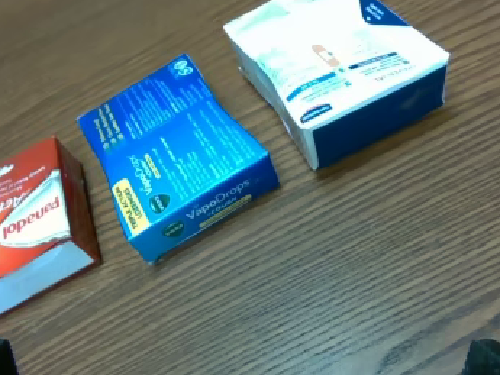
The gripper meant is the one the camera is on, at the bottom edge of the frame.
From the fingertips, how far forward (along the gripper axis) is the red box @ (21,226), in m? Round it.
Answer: Approximately 0.15 m.
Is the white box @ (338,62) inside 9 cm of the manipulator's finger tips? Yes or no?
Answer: No.
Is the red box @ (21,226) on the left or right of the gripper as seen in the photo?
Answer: Left.
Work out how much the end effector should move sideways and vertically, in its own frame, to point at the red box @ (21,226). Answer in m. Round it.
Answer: 0.12 m left, then 0.05 m down.
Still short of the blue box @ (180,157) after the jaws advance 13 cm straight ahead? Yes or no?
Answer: Yes.
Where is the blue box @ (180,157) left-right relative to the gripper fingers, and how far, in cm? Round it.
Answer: 3 cm left.
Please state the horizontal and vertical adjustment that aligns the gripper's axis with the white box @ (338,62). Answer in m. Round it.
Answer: 0.05 m right, then 0.03 m up.
